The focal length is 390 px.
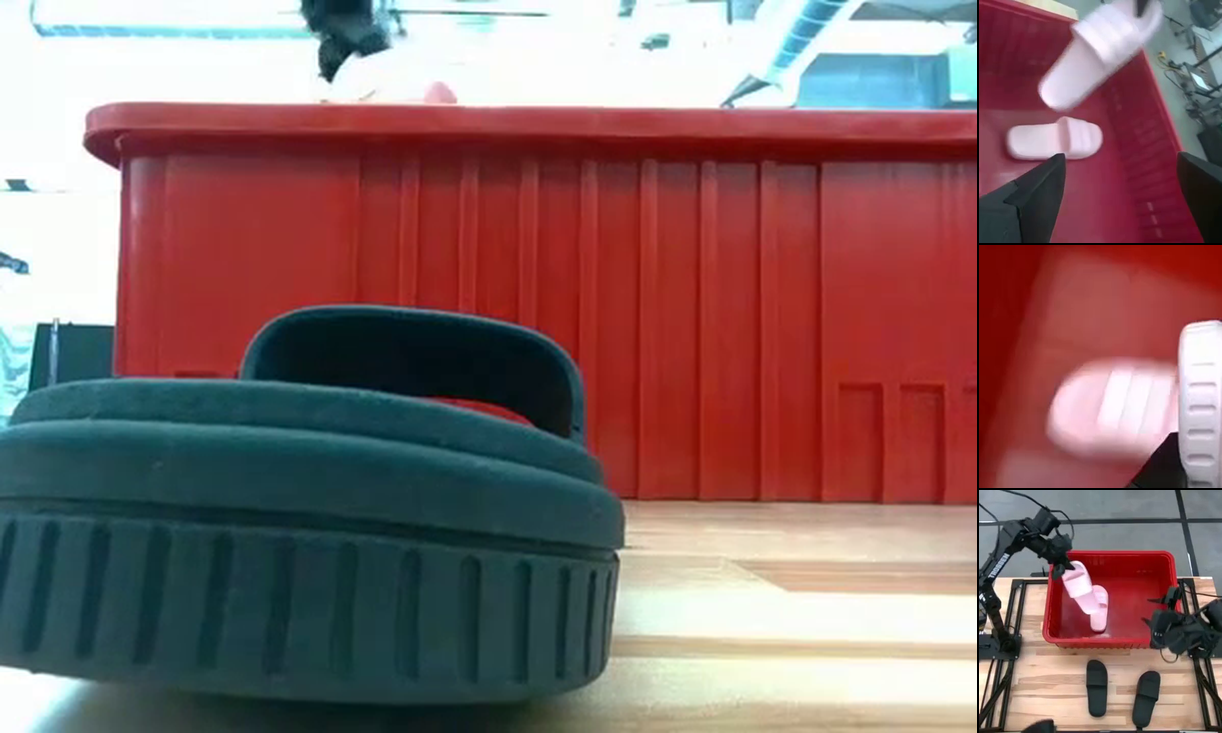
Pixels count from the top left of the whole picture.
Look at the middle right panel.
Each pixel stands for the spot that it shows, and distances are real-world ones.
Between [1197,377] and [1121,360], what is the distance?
1.295 ft

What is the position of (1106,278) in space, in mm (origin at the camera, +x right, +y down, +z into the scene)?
(10, -115, 526)

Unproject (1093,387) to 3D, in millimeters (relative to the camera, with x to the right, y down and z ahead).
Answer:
(-6, 22, 431)

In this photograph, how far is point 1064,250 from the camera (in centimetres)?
53.9

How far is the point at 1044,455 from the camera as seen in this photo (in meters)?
0.444

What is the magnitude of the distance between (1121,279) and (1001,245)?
16.8 centimetres

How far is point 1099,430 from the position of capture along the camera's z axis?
415 mm

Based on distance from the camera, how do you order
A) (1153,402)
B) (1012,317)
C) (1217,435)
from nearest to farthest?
(1217,435) → (1153,402) → (1012,317)

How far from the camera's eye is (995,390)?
0.455 metres

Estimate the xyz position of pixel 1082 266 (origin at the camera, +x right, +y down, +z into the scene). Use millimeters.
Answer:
(-21, -131, 532)

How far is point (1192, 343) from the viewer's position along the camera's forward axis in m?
0.095

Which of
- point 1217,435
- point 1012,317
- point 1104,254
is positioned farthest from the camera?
point 1104,254

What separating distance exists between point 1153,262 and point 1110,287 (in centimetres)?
7.1

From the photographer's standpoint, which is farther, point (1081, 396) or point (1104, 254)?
point (1104, 254)

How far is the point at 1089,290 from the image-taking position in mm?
519

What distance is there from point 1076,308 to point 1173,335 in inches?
4.98

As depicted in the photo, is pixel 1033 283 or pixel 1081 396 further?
pixel 1033 283

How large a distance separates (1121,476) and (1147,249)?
1.001ft

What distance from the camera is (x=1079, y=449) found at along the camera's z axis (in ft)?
1.433

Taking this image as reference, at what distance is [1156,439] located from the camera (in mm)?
398

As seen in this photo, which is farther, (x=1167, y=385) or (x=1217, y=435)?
(x=1167, y=385)

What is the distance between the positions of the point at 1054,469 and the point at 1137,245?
31.3 centimetres

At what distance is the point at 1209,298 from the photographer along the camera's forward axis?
512 mm
